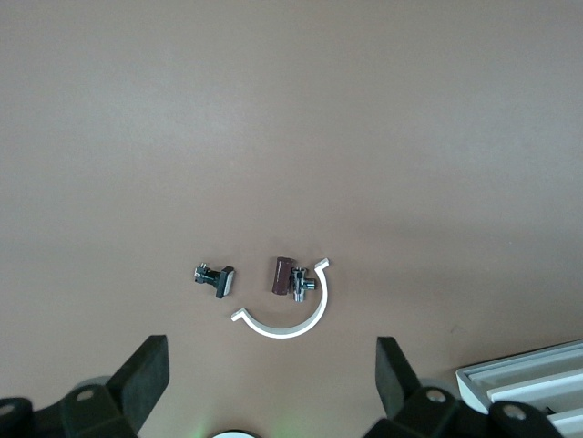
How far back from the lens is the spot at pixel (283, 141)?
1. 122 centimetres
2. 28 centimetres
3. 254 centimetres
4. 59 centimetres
4
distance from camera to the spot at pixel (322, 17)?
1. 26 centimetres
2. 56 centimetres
2
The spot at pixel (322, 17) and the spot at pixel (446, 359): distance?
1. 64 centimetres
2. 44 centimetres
1
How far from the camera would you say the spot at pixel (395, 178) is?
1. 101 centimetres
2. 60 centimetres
2
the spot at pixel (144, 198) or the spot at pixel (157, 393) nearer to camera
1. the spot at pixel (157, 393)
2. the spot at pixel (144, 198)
1
